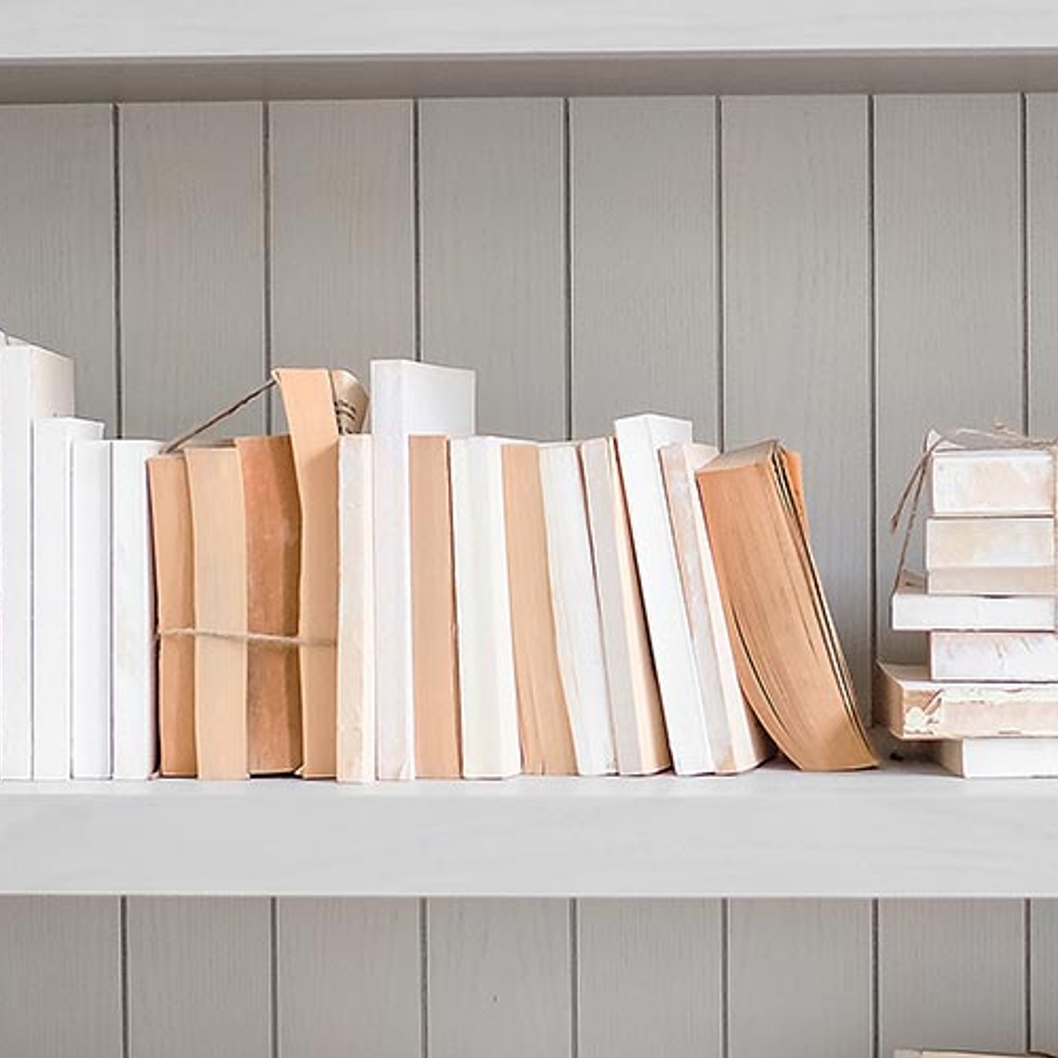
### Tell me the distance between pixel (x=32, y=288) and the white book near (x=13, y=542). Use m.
Around 0.33 m.

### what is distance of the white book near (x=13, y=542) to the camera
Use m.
Around 1.50 m.

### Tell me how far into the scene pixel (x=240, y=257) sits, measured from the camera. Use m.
Around 1.77 m.

